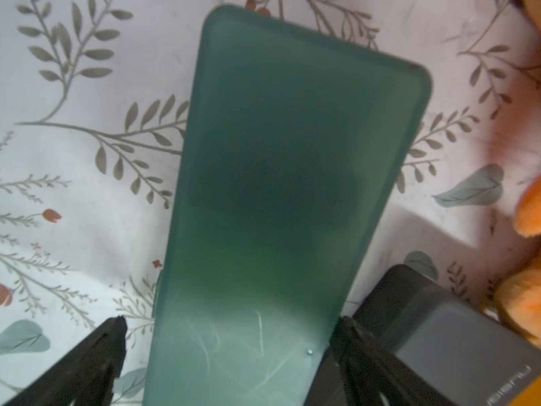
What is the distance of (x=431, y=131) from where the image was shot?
0.097m

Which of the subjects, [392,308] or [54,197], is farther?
[392,308]

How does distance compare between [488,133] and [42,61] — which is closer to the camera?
[42,61]

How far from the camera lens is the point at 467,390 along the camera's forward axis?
0.346 ft

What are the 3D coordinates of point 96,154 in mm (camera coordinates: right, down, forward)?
(-65, -17, 75)

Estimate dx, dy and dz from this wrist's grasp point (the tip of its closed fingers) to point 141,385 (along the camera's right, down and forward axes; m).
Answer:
(-0.050, 0.037, 0.012)

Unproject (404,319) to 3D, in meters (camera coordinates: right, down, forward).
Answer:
(0.051, 0.043, 0.099)

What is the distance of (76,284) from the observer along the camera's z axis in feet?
0.283

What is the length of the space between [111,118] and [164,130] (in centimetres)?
1.9

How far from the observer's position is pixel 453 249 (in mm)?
114

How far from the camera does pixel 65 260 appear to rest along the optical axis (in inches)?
3.26

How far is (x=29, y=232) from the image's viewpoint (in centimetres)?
7.7

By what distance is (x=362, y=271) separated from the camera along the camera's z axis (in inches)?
4.28

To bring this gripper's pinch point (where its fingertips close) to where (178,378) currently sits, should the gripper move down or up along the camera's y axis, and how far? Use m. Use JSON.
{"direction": "down", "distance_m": 0.024}

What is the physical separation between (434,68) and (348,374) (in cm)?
11.1

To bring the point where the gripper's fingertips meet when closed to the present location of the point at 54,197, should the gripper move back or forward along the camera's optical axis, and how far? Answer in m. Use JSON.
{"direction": "back", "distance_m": 0.019}

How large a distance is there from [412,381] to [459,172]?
0.075 m

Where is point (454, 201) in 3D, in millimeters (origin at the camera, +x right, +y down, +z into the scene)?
(74, -1, 107)

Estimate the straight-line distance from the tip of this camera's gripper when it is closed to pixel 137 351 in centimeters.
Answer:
5.1

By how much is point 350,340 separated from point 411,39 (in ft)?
0.339

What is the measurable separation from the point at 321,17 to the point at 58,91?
0.093 metres

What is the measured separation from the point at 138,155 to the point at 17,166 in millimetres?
46

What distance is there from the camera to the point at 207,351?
0.307ft

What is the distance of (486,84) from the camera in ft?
0.314

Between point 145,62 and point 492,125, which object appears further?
point 492,125
